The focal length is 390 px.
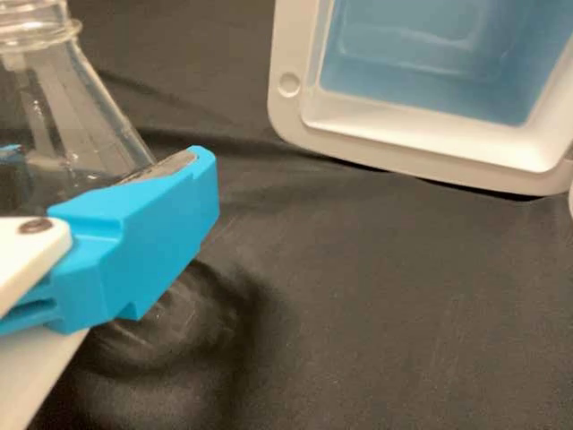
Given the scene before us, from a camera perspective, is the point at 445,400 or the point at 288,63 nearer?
the point at 445,400

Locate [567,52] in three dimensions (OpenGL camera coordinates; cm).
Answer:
(23.8, 13.7, -32.9)

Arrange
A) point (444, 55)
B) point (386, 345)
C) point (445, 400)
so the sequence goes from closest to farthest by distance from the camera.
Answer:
point (445, 400)
point (386, 345)
point (444, 55)

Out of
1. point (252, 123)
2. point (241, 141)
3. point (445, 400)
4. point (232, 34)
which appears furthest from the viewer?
point (232, 34)

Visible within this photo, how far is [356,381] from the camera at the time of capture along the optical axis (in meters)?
0.196

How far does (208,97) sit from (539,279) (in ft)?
1.171

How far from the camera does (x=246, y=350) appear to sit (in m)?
0.203

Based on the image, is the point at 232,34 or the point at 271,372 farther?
the point at 232,34

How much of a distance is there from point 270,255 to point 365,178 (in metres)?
0.128

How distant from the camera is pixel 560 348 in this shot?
22.0 centimetres

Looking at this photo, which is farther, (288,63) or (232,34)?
(232,34)

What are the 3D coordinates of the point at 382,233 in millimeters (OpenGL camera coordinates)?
(72, -13, -283)

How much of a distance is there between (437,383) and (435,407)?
0.013 metres

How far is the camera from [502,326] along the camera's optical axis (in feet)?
0.750

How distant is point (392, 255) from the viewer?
0.873 feet

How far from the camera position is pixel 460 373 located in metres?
0.204

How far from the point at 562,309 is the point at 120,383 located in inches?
10.06

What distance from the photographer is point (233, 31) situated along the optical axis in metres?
0.642

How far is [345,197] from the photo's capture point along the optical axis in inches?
12.34

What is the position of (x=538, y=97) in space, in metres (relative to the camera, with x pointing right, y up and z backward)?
(0.234, 0.109, -0.362)

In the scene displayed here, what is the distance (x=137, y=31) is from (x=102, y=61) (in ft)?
0.428

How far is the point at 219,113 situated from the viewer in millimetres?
411

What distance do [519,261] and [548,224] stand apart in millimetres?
60
